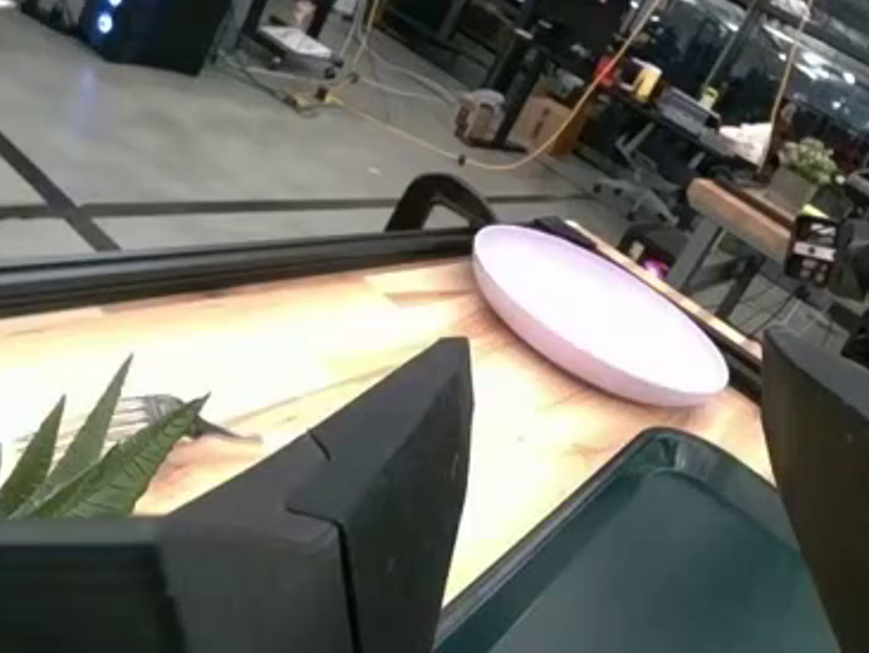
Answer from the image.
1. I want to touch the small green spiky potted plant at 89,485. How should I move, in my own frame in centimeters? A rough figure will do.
It's 11 centimeters to the left, 5 centimeters down and 4 centimeters forward.
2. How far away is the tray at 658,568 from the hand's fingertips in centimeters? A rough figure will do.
36 centimeters in a straight line.
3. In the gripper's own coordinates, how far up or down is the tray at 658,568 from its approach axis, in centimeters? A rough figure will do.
The TCP, moving up or down in the gripper's frame to center on the tray at 658,568, needs to go 26 centimeters down.
